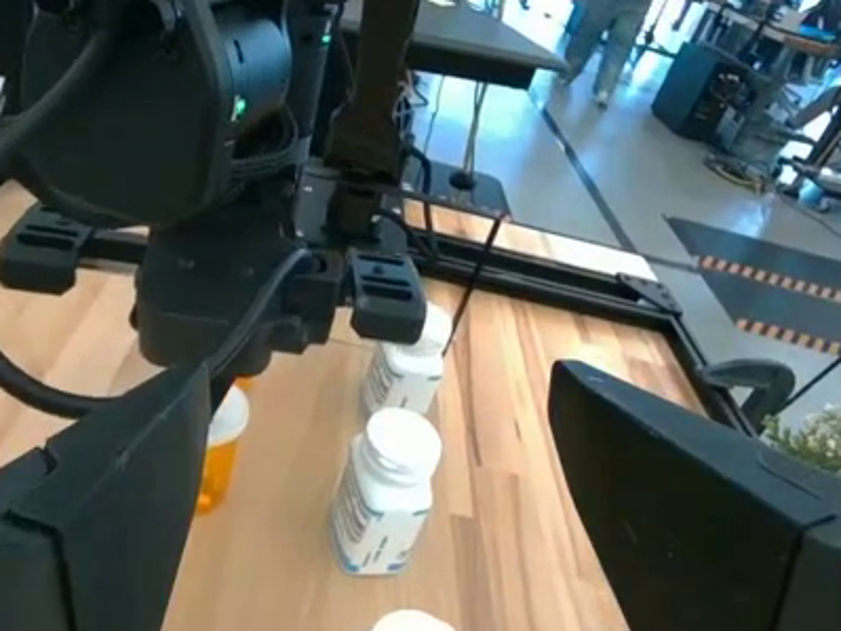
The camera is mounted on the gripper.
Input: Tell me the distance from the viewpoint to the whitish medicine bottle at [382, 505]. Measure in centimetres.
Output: 34.2 cm
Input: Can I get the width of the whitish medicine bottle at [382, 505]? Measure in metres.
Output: 0.049 m
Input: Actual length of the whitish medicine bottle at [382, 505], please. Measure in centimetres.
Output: 9.3 cm
